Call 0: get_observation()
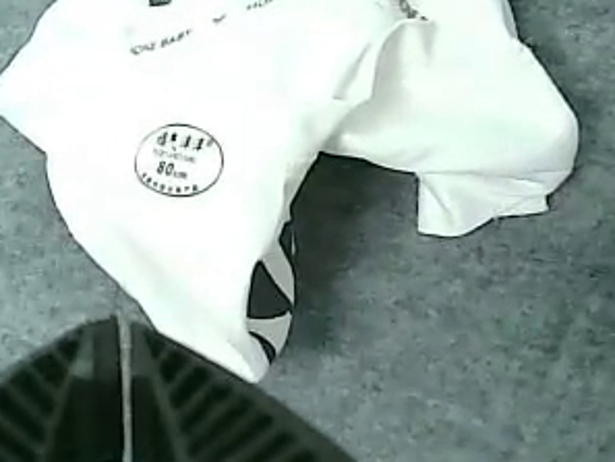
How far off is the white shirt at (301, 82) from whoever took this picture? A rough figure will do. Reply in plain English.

The depth is 0.27 metres.

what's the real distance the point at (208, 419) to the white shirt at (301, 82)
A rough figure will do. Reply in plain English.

Somewhere around 0.17 metres.

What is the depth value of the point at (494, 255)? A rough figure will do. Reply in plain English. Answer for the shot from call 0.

I'd estimate 0.32 metres.

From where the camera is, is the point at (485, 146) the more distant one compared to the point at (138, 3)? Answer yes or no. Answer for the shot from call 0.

No.

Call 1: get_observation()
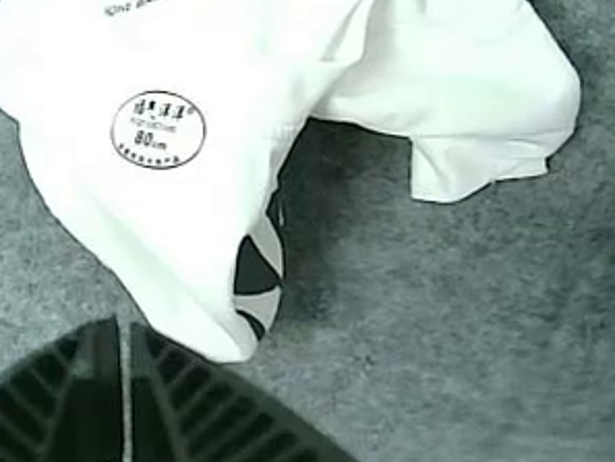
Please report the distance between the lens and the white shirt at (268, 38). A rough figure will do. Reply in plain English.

The camera is 0.25 metres from the white shirt at (268, 38).

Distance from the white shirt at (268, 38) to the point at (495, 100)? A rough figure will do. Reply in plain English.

It's about 0.07 metres.

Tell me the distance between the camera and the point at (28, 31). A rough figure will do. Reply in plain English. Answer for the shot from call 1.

It's 0.29 metres away.

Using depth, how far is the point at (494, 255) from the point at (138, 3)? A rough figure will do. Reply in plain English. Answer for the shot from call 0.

It comes to 0.16 metres.

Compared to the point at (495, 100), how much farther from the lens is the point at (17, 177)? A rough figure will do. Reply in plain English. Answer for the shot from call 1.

The point at (17, 177) is farther by 0.05 metres.

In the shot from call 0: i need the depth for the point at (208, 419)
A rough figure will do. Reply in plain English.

Close to 0.11 metres.

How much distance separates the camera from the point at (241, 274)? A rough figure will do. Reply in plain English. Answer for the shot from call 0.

0.26 metres.

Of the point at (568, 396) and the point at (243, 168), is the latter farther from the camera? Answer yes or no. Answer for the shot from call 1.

No.

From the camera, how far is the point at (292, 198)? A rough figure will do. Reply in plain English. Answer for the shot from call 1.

The point at (292, 198) sits about 0.32 metres away.

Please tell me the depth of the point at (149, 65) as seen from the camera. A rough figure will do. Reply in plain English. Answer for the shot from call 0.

It's 0.29 metres away.

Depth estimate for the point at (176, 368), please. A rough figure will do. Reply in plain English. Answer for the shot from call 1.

I'd say 0.12 metres.

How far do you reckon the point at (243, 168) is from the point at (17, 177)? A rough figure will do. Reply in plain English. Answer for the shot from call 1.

I'd say 0.12 metres.

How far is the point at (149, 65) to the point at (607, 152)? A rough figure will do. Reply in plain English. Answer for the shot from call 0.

0.15 metres

